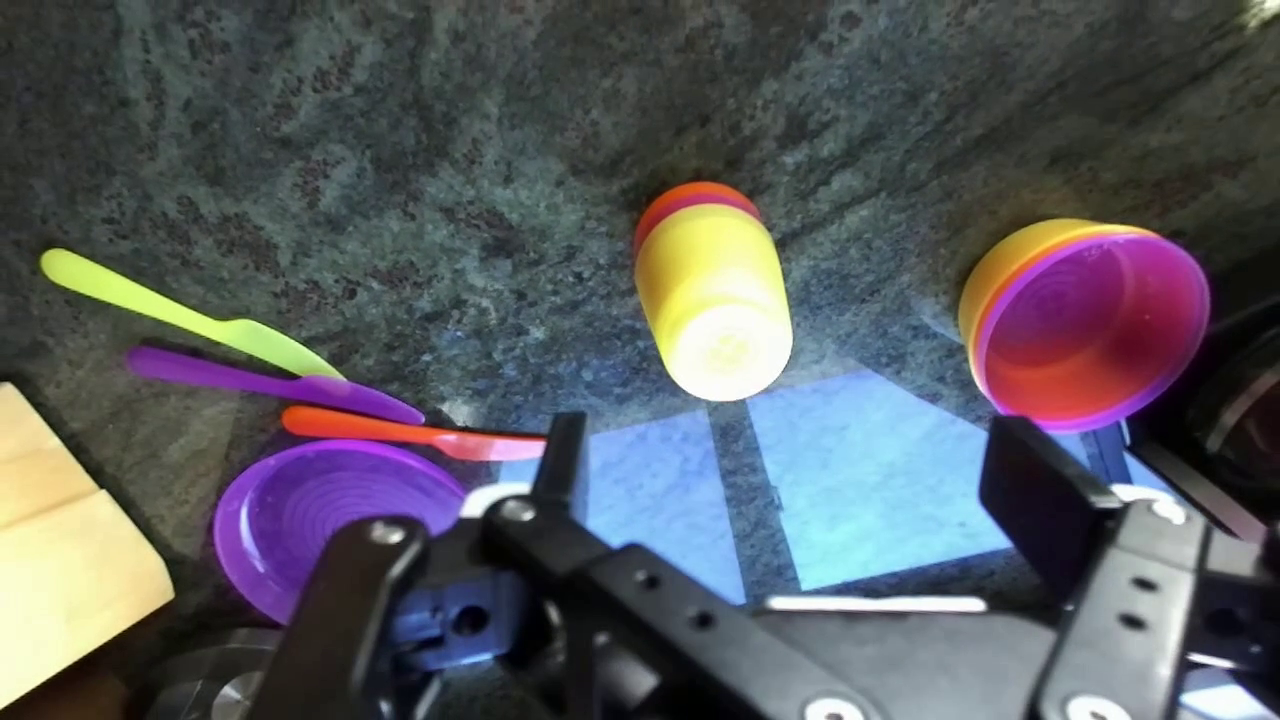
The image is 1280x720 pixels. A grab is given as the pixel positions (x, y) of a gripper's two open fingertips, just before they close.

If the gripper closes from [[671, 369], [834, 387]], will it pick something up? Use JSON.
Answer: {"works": false, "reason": "slips"}

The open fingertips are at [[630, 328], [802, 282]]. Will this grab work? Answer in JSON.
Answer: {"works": true}

